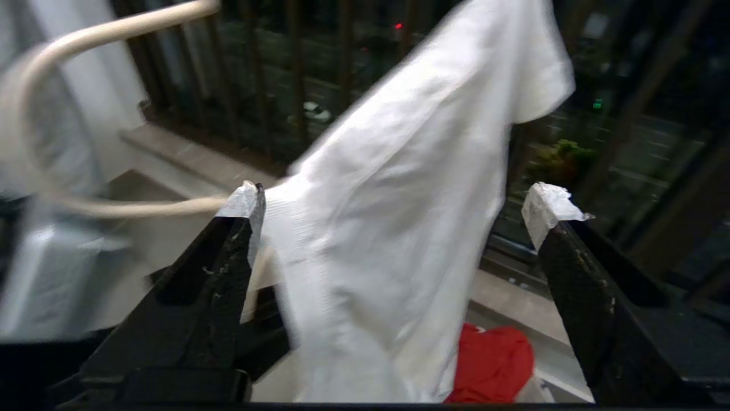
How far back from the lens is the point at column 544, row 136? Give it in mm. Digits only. 693
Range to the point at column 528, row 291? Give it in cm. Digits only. 83
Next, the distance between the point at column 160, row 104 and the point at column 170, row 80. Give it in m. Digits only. 0.13
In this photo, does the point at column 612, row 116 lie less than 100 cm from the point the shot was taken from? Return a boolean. True
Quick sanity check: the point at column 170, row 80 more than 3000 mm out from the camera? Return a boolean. False
